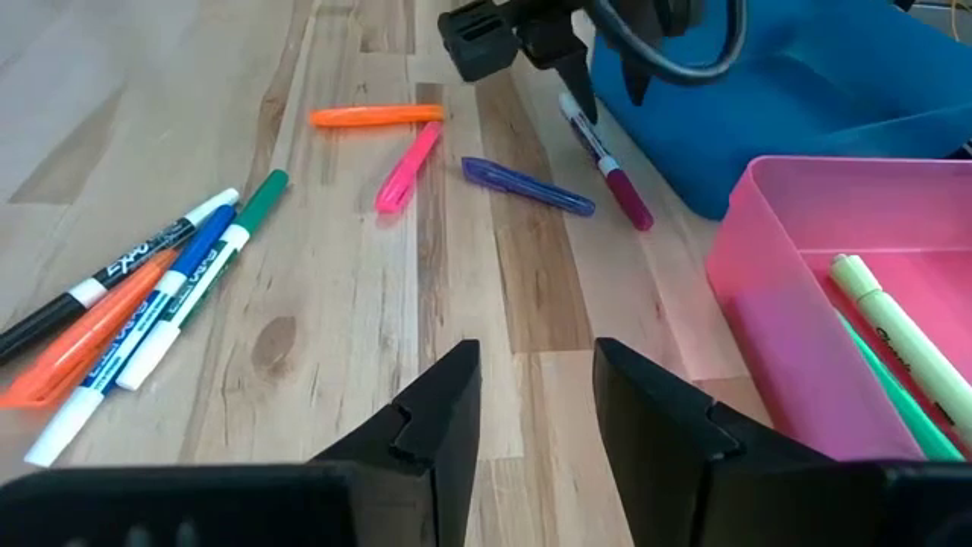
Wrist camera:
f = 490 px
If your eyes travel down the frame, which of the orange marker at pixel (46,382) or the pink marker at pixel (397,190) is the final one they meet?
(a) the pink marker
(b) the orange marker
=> b
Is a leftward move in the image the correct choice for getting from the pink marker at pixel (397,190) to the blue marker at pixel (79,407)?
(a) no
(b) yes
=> b
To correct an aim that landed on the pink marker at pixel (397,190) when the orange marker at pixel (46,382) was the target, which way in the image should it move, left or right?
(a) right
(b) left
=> b
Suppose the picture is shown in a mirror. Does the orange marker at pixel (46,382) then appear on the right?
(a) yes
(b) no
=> a
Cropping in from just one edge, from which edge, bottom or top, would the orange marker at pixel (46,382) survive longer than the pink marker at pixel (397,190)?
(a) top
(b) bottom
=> a
